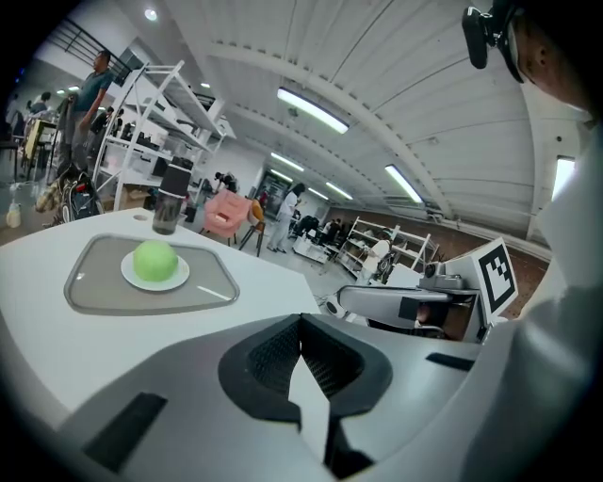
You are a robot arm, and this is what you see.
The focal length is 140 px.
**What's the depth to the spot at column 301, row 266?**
Close to 3.152 m.

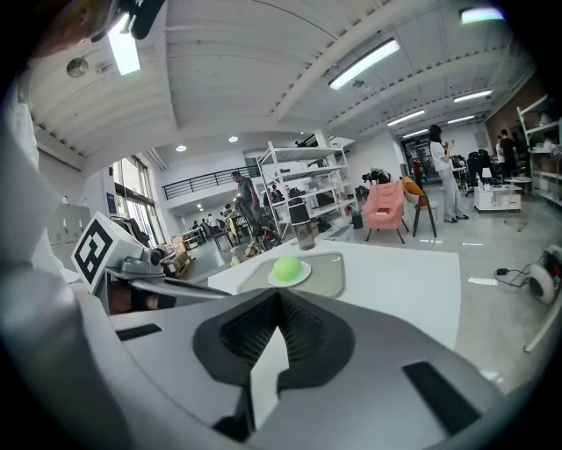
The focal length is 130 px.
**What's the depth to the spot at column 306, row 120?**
Close to 2.918 m.

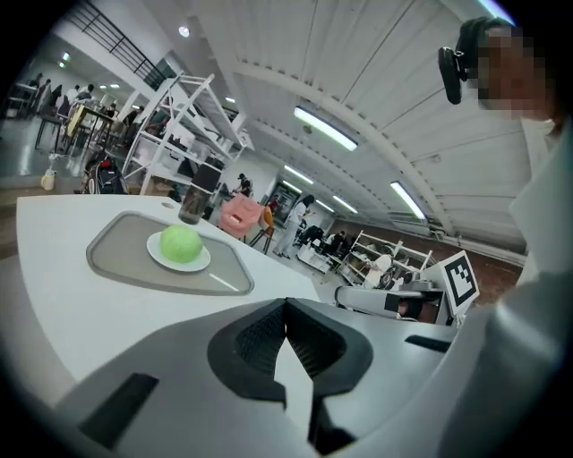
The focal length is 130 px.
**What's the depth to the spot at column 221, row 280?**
Close to 0.287 m.

